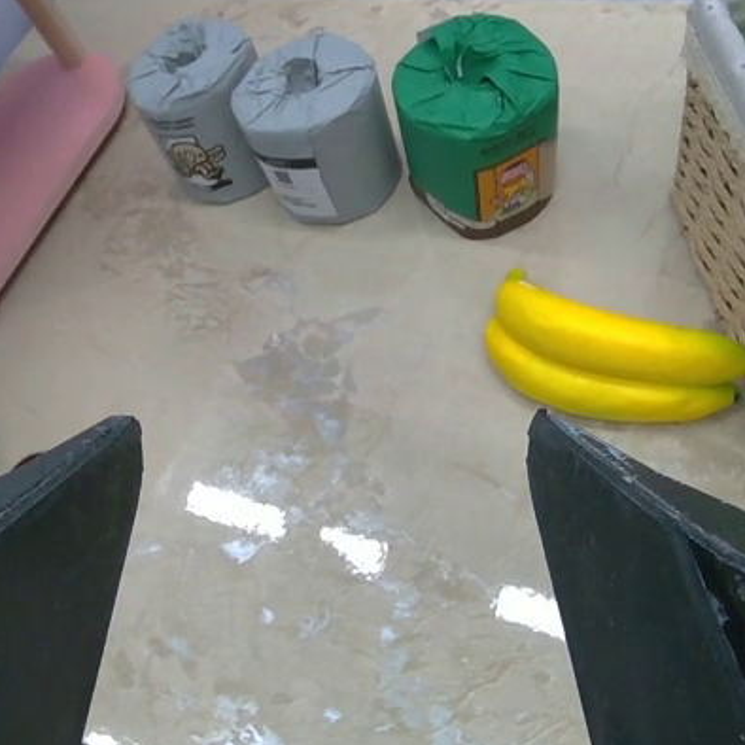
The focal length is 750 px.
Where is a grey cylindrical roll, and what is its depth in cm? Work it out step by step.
Position in the image: (309, 106)
Edge pixels: (284, 46), (364, 215)
Span in the image = √((364 - 284)² + (215 - 46)²) = 187 px
Actual span ≈ 14.1 cm
Depth = focal length × actual span / span in the image = 750 × 14.1 / 187 = 56.6 cm
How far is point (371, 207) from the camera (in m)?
0.60
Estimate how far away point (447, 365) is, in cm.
51.9
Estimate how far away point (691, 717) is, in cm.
8.0
